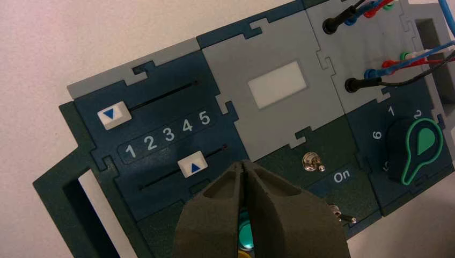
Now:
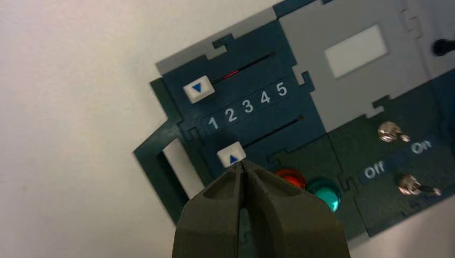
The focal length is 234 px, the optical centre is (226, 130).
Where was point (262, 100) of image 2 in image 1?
[184, 129]
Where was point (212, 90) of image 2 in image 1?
[129, 117]
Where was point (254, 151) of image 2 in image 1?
[176, 181]
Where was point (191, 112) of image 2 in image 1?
[105, 139]
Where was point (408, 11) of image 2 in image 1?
[322, 51]
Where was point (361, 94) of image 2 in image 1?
[284, 125]
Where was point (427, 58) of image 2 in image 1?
[340, 94]
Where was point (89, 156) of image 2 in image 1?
out of view
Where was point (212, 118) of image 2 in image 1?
[129, 146]
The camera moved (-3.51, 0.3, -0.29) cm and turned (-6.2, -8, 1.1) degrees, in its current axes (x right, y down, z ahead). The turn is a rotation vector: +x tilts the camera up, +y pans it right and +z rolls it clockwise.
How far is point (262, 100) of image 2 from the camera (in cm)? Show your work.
In image 1: (184, 129)
Lens distortion: small
With the camera's turn undone = (184, 129) rotated by (6.2, 8, -1.1) degrees = (217, 104)
Disparity in x = 217 − 262 = -45 px
Pixels from centre = 217 − 226 = -9 px
Depth = (focal length × move right − pixels from centre × move ahead) / disparity = (234 × (-3.51) − (-9) × (-0.29)) / (-45) = (-821.34 − 2.61) / (-45) = -823.95 / (-45) = 18.3 cm
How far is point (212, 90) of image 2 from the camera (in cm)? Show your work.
In image 1: (129, 117)
Lens distortion: small
With the camera's turn undone = (129, 117) rotated by (6.2, 8, -1.1) degrees = (164, 94)
Disparity in x = 164 − 212 = -48 px
Pixels from centre = 164 − 226 = -62 px
Depth = (focal length × move right − pixels from centre × move ahead) / disparity = (234 × (-3.51) − (-62) × (-0.29)) / (-48) = (-821.34 − 17.98) / (-48) = -839.32 / (-48) = 17.5 cm
